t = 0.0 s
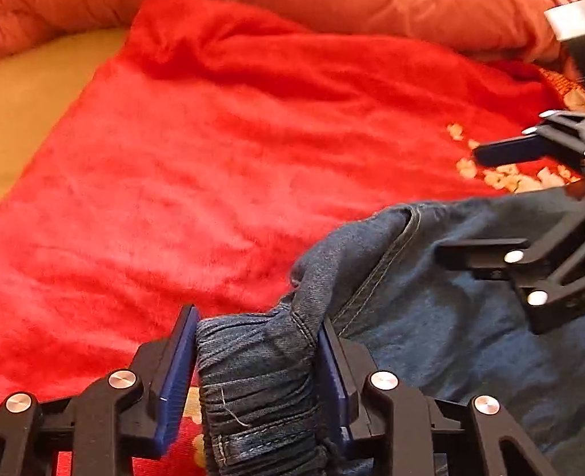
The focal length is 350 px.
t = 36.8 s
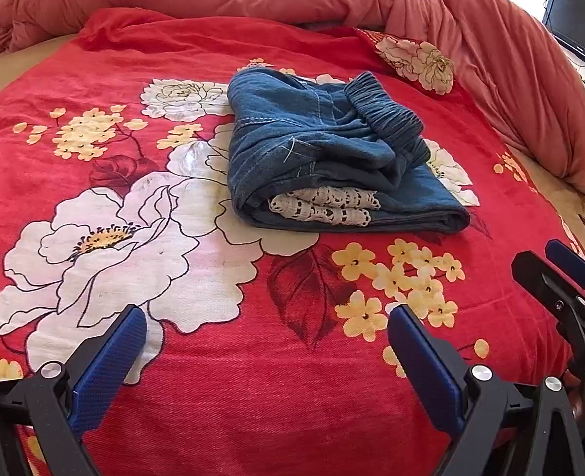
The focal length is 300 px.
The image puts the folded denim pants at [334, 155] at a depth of 16.4cm.
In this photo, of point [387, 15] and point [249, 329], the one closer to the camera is point [249, 329].
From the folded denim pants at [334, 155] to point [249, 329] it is 10.3cm.
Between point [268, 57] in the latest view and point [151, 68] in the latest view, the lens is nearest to point [151, 68] in the latest view.
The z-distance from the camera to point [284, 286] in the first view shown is 17.0cm.
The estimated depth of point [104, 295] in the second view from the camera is 11.7cm.
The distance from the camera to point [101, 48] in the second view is 34.7cm.
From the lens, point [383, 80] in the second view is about 46.0cm away.
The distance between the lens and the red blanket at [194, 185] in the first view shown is 19.9cm.
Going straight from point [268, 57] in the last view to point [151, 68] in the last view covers 19.4cm.
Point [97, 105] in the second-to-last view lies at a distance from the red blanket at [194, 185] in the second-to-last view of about 12.4cm.
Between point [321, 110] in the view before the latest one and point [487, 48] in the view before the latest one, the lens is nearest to point [321, 110] in the view before the latest one.
